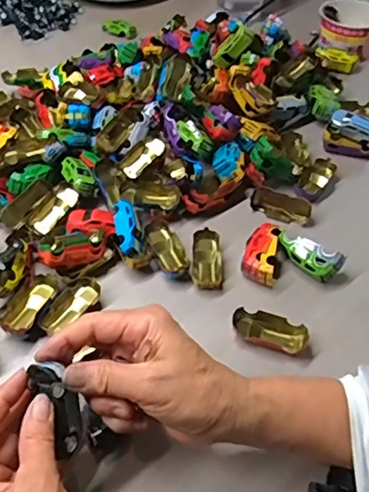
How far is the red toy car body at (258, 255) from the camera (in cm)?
52.2
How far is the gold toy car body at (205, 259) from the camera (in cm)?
52.5
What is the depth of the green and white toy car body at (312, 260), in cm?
51.4
